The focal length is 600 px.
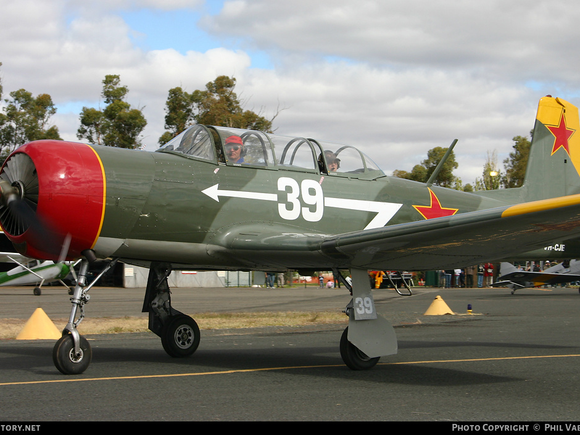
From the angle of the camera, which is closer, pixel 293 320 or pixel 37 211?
pixel 37 211

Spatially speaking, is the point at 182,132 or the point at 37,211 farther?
the point at 182,132

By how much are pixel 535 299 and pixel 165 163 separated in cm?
2153

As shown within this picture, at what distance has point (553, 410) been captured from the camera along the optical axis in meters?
5.11

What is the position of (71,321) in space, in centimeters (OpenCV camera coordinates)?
(-237, 113, 648)

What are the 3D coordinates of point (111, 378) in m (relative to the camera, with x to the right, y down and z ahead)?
(-1.94, 1.76, 6.51)

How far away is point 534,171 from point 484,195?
121 centimetres

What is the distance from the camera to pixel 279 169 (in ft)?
26.6

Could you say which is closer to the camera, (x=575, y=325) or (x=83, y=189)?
(x=83, y=189)

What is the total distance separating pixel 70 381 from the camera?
6.19m

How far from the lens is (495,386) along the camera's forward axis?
632cm

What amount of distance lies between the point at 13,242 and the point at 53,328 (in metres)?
5.28

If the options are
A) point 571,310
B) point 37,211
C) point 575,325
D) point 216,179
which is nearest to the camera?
point 37,211

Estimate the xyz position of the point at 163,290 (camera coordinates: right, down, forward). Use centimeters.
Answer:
(-185, 107, 877)

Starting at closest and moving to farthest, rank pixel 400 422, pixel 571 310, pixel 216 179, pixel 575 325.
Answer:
pixel 400 422 → pixel 216 179 → pixel 575 325 → pixel 571 310

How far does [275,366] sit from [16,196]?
12.2 feet

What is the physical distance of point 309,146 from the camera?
8.48 meters

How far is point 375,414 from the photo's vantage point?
487 centimetres

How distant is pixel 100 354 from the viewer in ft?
28.7

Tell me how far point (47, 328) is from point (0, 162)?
45499 mm

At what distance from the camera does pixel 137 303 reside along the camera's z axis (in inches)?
883

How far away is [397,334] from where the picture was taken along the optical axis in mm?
12372

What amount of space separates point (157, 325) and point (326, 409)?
4284 millimetres
